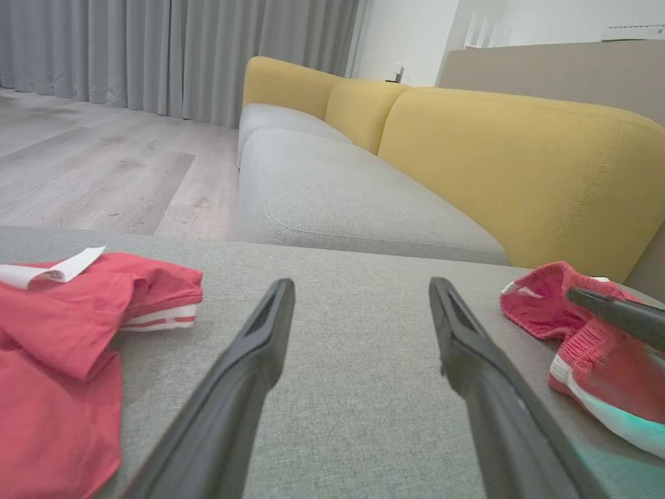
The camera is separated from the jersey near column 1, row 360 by 5.8 in.
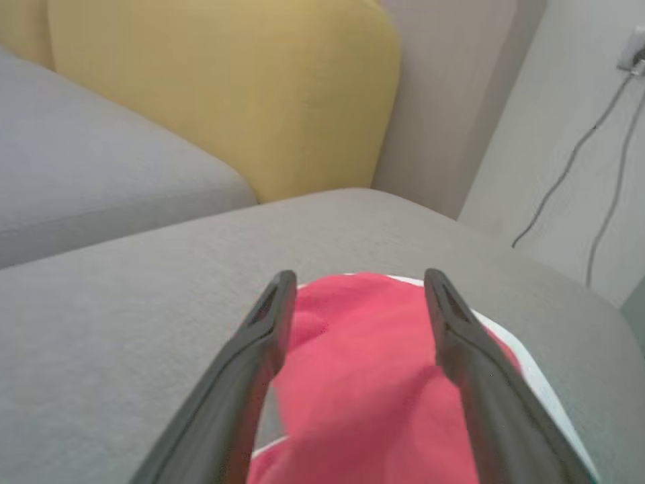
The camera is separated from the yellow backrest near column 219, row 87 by 26.2 in.
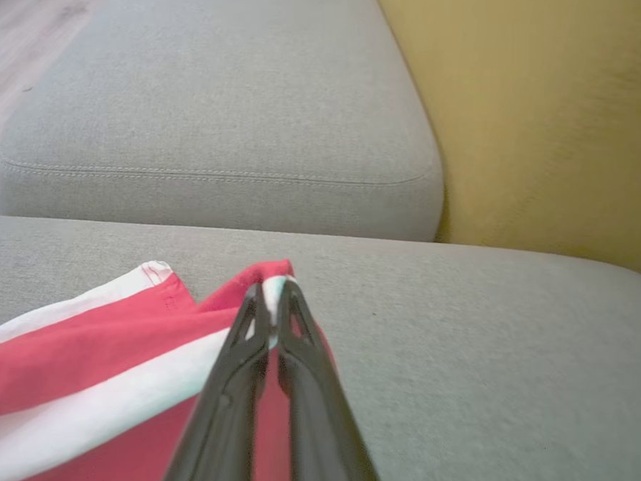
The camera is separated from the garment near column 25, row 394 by 6.0 in.
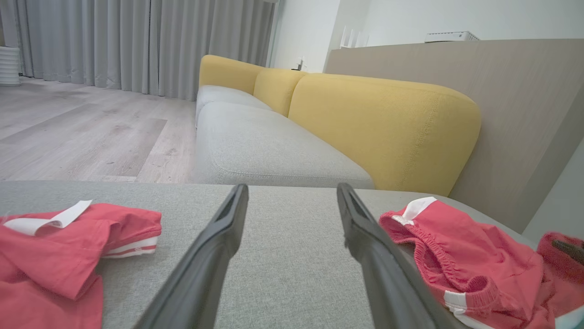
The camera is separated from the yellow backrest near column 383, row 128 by 32.1 in.
